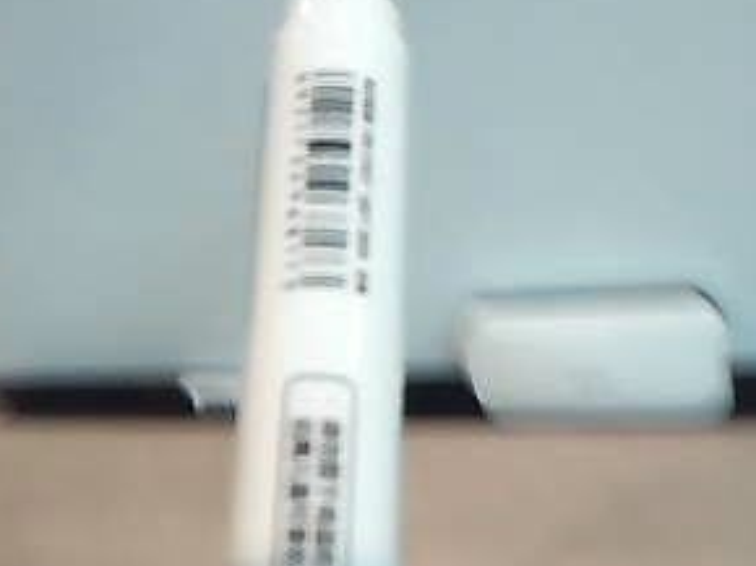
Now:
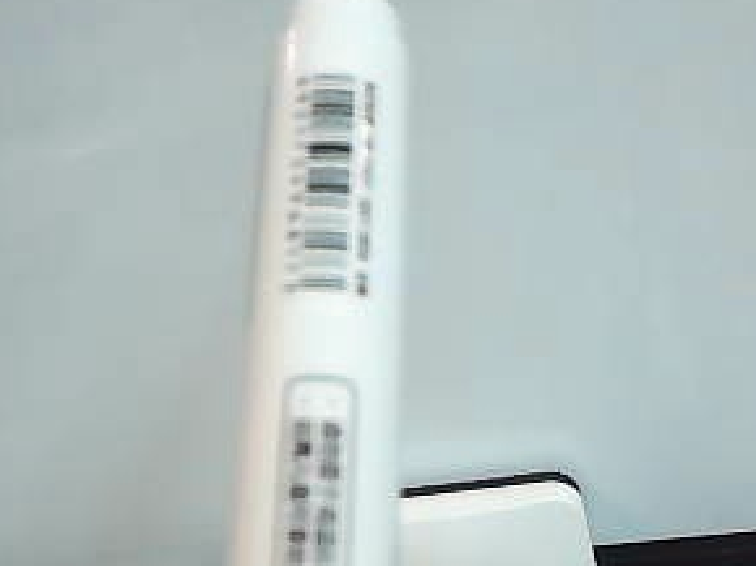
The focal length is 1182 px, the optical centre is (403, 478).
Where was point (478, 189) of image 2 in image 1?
[661, 12]
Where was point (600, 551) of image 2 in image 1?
[733, 365]
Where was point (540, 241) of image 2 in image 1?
[715, 67]
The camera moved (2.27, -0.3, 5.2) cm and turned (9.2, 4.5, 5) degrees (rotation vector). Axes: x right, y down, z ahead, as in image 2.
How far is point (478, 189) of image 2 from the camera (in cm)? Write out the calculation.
Same point in image 1: (661, 12)
Lens distortion: small
With the camera's turn undone = (661, 12) rotated by (-9.2, -4.5, -5) degrees = (524, 209)
Disparity in x = 524 - 478 = 46 px
Pixels from centre = 524 - 403 = 121 px
Depth = (focal length * move right - pixels from centre * move ahead) / disparity = (1182 * 2.27 - 121 * 5.2) / 46 = (2683.14 - 629.2) / 46 = 2053.94 / 46 = 44.7 cm
